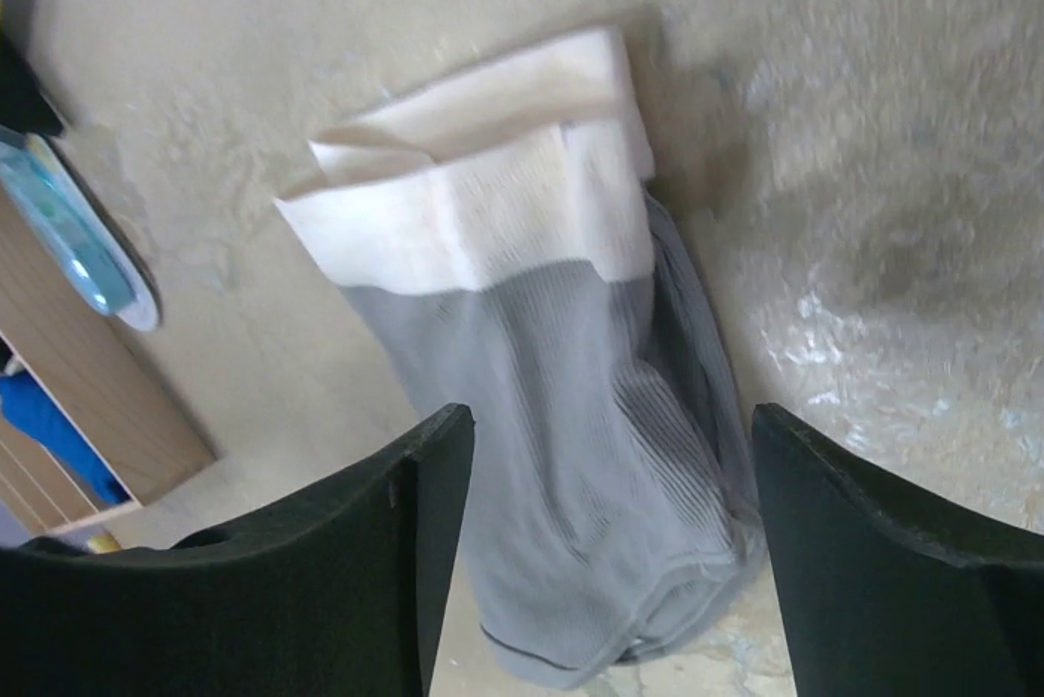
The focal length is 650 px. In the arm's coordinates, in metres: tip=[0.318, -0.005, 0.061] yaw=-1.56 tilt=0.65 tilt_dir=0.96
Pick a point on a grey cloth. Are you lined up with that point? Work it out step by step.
Grey cloth: at (613, 539)
Spot straight below the gripper: (694, 336)
Gap right in the picture ~ -0.024 m
Gap up in the picture ~ -0.089 m
Picture right, in the arm's axes = (cos(yaw), sin(yaw)) = (cos(-1.56), sin(-1.56)) = (0.011, -1.000)
Picture up, in the arm's axes = (-sin(yaw), cos(yaw)) = (1.000, 0.011)
Move = gap right * picture right + gap up * picture up = -0.024 * (0.011, -1.000) + (-0.089) * (1.000, 0.011) = (-0.089, 0.023) m
Goal = tip + move = (0.318, -0.005) + (-0.089, 0.023) = (0.229, 0.018) m
Length of the move = sqrt((-0.089)**2 + 0.023**2) = 0.092 m
Lined up (within 0.02 m)? 0.092 >= 0.02, so no
